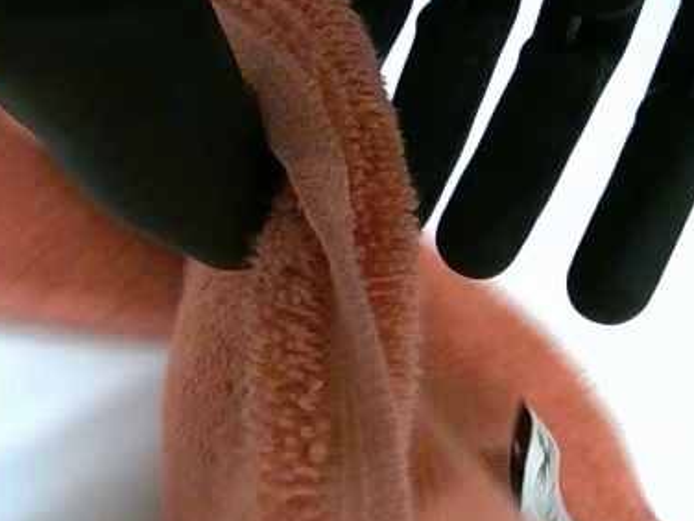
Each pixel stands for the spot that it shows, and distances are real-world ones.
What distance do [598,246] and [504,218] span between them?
1.9 centimetres

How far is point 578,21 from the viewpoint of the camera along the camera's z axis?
128 mm

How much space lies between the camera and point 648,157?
12.5 centimetres

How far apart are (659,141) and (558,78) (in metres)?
0.022

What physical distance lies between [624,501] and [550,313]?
0.277 feet

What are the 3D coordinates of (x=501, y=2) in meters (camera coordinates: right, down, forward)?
(0.029, -0.047, 0.135)

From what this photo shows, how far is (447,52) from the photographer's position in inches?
5.44

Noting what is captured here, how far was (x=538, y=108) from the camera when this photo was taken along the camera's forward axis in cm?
13.5

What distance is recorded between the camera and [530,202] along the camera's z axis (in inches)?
5.49

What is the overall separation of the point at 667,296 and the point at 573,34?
24.7 cm

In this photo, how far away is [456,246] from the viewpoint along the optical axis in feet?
0.469

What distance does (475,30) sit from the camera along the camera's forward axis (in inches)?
5.37

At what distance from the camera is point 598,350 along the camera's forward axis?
1.017ft

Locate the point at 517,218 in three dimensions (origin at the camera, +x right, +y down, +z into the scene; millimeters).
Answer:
(33, -8, 140)

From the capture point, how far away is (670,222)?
0.411 feet

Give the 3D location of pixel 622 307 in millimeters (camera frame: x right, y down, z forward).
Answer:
(50, 9, 129)
